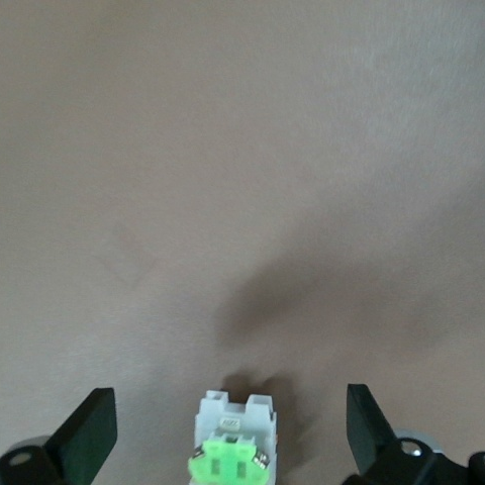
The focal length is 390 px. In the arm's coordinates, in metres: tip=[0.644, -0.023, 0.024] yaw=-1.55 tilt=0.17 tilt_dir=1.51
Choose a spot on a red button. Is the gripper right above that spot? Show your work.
Red button: pixel (233, 447)
Where the gripper would land: (249, 367)
Offset right in the image ~ -0.003 m
Offset up in the image ~ -0.027 m
Image right, in the arm's axes = (cos(yaw), sin(yaw)) = (cos(-1.55), sin(-1.55)) = (0.021, -1.000)
Image up, in the arm's axes = (-sin(yaw), cos(yaw)) = (1.000, 0.021)
Move = offset right * image right + offset up * image up = -0.003 * (0.021, -1.000) + (-0.027) * (1.000, 0.021) = (-0.027, 0.002) m
Target = tip + move = (0.644, -0.023) + (-0.027, 0.002) = (0.617, -0.021) m
Distance to move = sqrt((-0.027)**2 + 0.002**2) = 0.027 m
Lined up (within 0.02 m)? 0.027 >= 0.02, so no
